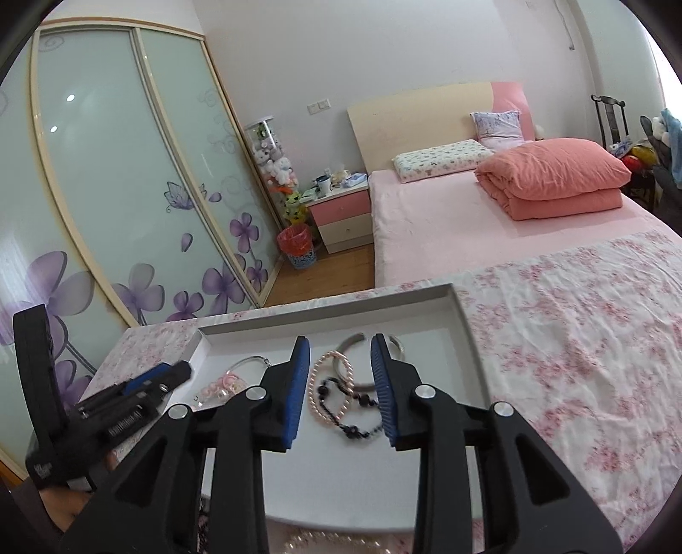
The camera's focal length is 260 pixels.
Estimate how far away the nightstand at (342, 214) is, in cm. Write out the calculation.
Physical span ≈ 45.2 cm
Opposite edges: (335, 190), (353, 247)
Span in the image = √((353 − 335)² + (247 − 190)²) = 60 px
Distance = focal length × physical span / span in the image = 260 × 45.2 / 60 = 195.9 cm
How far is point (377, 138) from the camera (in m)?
1.77
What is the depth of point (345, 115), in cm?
176.5
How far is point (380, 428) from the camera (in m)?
0.18
